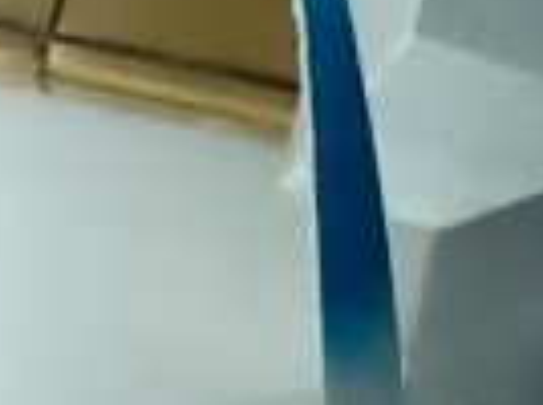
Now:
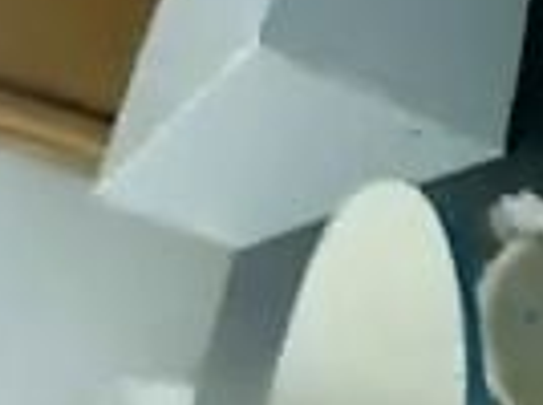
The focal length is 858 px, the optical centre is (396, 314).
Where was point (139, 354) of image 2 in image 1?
hidden
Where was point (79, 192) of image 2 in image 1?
[267, 175]
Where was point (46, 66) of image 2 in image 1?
[230, 42]
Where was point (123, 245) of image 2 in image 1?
hidden
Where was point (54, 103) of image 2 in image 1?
[242, 77]
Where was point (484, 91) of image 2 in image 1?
out of view
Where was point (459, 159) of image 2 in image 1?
out of view
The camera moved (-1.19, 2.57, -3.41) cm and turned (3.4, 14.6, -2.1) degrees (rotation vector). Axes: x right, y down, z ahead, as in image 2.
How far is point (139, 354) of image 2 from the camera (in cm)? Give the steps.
Same point in image 1: hidden, so can't triangulate
Depth by eye ≈ 150.5 cm
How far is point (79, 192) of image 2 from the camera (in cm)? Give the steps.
Same point in image 1: (267, 175)
Lens distortion: too large to triangulate
Depth by eye ≈ 145.5 cm
